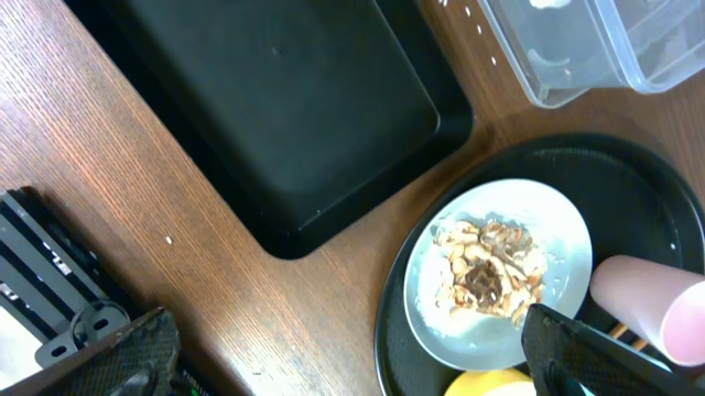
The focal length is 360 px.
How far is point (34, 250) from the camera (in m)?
0.25
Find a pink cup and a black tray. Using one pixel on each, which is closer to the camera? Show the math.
Pink cup: at (650, 293), depth ~ 30.4 cm
Black tray: at (630, 194), depth ~ 35.5 cm
Depths: 30.4 < 35.5
Closer: pink cup
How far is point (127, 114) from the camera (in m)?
0.26
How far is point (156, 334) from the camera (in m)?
0.09
